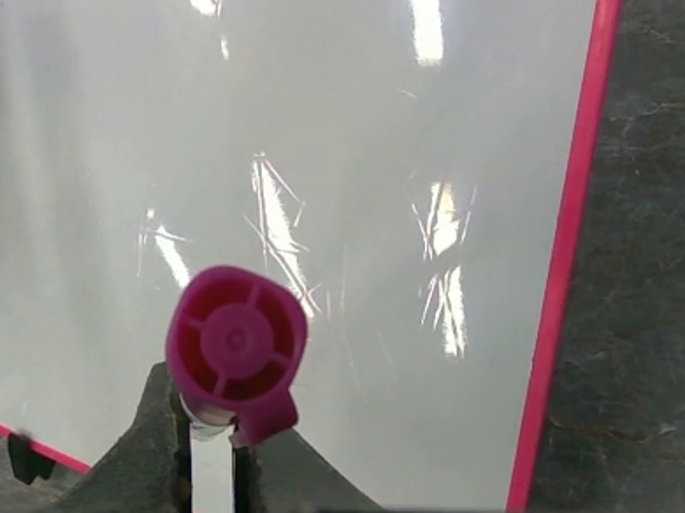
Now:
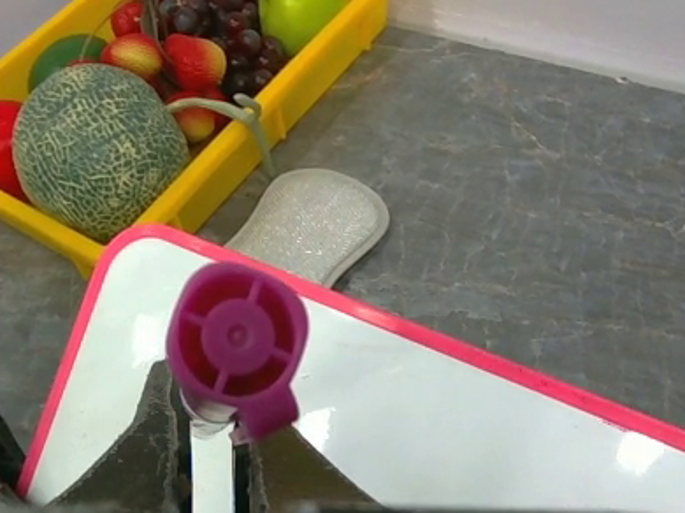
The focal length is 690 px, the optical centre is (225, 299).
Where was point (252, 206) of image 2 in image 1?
out of view
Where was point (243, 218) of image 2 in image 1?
out of view
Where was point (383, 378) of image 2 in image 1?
out of view
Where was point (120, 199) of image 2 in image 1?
out of view
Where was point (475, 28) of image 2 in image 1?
out of view
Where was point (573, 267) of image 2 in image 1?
out of view
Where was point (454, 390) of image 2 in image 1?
out of view
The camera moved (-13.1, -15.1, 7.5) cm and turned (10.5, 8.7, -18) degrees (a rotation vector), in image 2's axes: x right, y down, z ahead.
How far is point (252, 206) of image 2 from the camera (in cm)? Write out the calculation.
In image 1: out of view, so can't triangulate
Depth by eye ~ 51.0 cm
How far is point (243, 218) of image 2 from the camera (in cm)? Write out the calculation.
In image 1: out of view, so can't triangulate
Depth by eye ~ 50.5 cm
